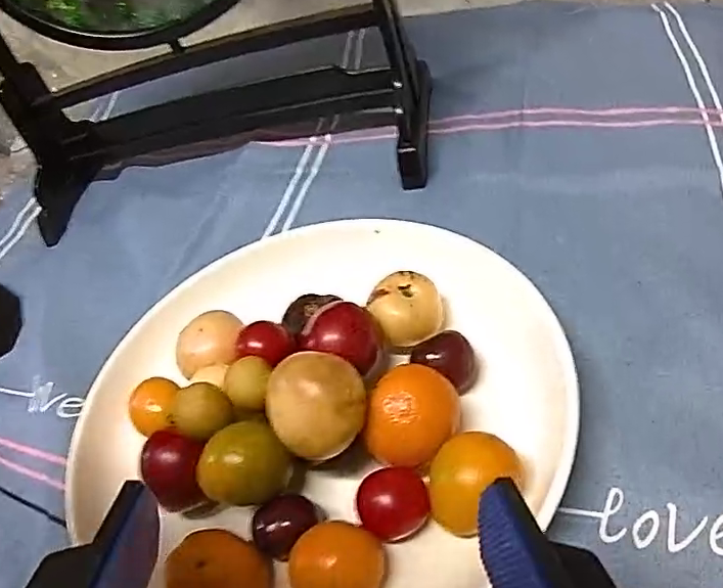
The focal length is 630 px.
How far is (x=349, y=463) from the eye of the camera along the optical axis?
288 mm

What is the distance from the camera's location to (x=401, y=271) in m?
0.33

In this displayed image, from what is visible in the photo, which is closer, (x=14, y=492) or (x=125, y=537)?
(x=125, y=537)

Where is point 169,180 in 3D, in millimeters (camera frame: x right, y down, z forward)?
(-168, -101, 530)

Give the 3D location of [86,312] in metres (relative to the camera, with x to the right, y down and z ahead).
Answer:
(-0.202, 0.012, 0.433)

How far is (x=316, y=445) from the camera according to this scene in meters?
0.26

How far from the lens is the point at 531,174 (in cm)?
40.0

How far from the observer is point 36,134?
0.52m

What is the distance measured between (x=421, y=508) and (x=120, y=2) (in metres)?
0.43

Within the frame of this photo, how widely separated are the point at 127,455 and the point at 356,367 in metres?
0.14

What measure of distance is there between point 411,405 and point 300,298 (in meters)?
0.11

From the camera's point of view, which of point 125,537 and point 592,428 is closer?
point 125,537

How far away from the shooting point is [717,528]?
21.9 centimetres

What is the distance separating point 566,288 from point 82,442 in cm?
27.4

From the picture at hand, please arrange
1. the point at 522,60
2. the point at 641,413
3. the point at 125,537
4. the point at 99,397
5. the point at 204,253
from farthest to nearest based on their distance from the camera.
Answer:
the point at 522,60 → the point at 204,253 → the point at 99,397 → the point at 641,413 → the point at 125,537

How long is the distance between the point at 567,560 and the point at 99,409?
29.6 centimetres

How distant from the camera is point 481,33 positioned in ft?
1.79

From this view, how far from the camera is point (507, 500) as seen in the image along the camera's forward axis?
111 mm

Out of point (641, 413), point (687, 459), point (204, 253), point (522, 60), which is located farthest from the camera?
point (522, 60)

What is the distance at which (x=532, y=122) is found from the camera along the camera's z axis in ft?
1.42

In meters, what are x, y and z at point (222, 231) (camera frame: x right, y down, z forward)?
(-0.101, -0.046, 0.451)

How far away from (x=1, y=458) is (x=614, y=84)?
1.672 feet

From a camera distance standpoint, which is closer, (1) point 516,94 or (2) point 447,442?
(2) point 447,442
